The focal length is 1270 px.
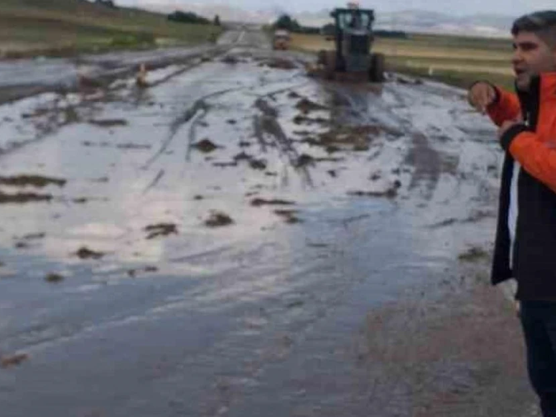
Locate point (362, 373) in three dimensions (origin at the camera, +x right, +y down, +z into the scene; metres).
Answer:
(0.46, 0.89, 6.84)

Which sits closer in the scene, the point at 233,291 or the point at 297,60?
the point at 233,291

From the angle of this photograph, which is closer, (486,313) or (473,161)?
(486,313)

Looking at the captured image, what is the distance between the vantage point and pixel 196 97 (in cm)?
2753

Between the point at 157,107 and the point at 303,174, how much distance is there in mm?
9742

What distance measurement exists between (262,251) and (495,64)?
150 ft

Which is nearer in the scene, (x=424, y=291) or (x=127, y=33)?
(x=424, y=291)

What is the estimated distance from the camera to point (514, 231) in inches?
181

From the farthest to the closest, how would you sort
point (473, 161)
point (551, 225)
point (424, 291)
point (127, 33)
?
point (127, 33) > point (473, 161) > point (424, 291) > point (551, 225)

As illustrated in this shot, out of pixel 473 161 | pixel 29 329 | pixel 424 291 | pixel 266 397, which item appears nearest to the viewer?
pixel 266 397

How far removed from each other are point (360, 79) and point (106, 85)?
33.3 feet

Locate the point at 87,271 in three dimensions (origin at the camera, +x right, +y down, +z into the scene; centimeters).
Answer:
(-141, 46, 933)

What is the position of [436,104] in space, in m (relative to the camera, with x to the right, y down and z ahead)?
(3.68, -2.41, 29.40)

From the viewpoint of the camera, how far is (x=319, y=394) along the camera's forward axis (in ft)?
21.1

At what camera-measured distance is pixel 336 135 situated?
20167 mm

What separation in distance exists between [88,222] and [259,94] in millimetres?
18503

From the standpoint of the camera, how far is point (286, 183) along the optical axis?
1433cm

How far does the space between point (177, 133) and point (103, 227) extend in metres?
8.63

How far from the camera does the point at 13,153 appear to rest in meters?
16.0

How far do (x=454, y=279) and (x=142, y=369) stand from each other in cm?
345

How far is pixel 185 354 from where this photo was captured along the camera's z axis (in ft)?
23.4

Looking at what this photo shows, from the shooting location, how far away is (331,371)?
22.6 feet

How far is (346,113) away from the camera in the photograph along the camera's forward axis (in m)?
24.9
